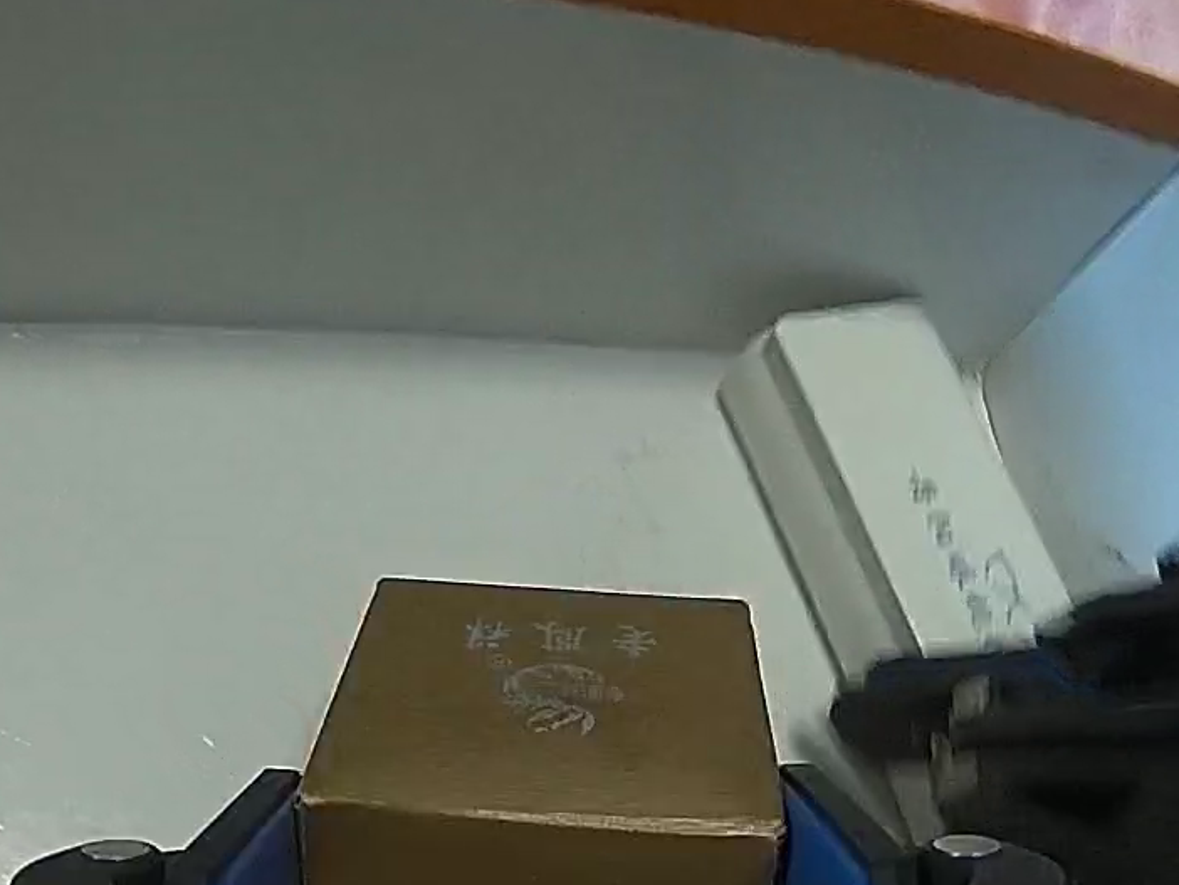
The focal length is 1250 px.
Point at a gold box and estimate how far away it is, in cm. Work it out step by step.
Position in the image: (541, 788)
Endpoints: (305, 807), (779, 838)
Apparent size = √((779 - 305)² + (838 - 807)²) = 475 px
Actual size ≈ 5.2 cm
Depth = focal length × actual size / apparent size = 1250 × 5.2 / 475 = 13.7 cm
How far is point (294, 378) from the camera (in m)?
0.26
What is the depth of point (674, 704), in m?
0.15
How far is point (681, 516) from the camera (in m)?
0.28
